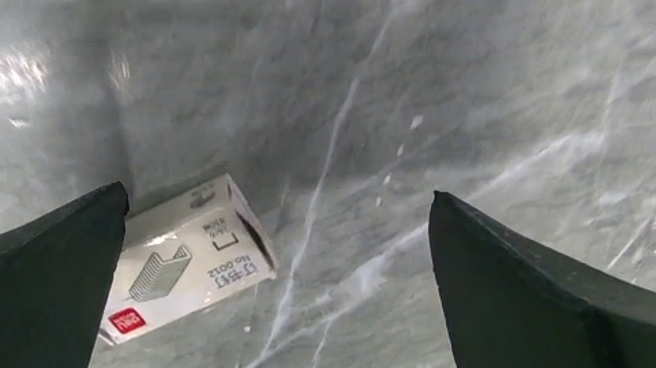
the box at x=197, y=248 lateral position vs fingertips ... Left by 2.2 cm.
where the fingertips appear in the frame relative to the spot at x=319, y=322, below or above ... Above.
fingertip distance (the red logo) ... 5.8 cm.
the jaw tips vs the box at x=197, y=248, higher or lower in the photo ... Higher.
